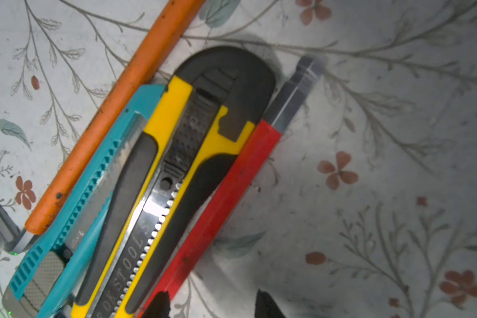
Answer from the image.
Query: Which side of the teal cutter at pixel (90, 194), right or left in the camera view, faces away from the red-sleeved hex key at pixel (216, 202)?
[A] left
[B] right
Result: [A]
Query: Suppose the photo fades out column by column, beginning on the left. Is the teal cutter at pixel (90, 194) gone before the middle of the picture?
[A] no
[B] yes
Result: [B]
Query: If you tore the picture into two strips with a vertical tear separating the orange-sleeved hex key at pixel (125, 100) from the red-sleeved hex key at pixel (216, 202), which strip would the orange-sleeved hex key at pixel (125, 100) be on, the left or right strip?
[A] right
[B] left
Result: [B]
